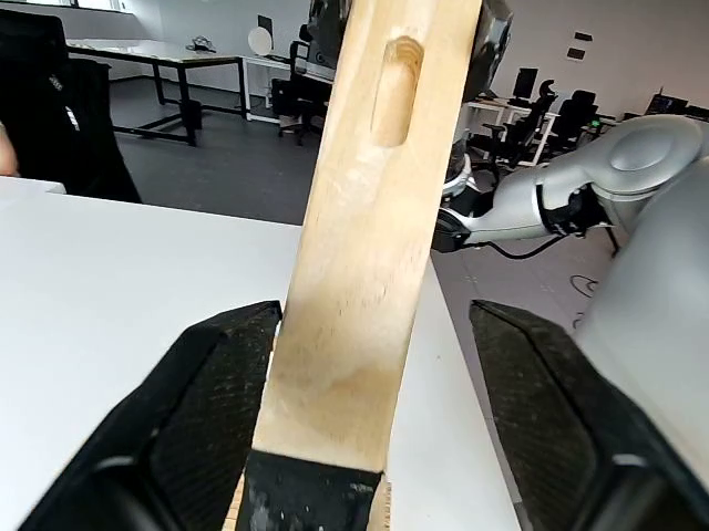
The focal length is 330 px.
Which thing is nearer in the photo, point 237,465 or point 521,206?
point 237,465

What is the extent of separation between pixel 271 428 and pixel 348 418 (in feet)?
0.07

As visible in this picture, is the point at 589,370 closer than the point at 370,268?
Yes

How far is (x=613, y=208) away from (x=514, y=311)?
0.28m

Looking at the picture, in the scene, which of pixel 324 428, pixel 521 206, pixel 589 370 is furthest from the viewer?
pixel 521 206

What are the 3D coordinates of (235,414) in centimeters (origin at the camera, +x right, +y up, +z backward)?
(-2.8, -2.7, -7.2)

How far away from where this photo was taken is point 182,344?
0.217 feet

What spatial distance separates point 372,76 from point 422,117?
1.9 cm

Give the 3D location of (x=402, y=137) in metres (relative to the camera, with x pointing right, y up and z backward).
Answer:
(0.011, 0.043, -0.097)

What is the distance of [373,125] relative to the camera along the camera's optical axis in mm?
97

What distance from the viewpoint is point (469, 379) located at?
0.44 m

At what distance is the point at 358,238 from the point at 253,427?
0.182 feet

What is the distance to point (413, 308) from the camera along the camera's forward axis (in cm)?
9.6

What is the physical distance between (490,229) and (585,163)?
0.10m

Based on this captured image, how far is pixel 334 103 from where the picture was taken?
3.85 inches

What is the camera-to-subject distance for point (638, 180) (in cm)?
26.9

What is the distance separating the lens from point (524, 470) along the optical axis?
0.217ft

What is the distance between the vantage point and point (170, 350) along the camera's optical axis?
0.07 m

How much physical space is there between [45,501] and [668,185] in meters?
0.36

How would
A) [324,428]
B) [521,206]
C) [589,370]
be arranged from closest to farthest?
[589,370]
[324,428]
[521,206]

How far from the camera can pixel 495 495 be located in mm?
328

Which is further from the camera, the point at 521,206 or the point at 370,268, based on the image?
the point at 521,206

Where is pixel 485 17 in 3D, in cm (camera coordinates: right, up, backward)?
(4.0, 8.9, -11.1)
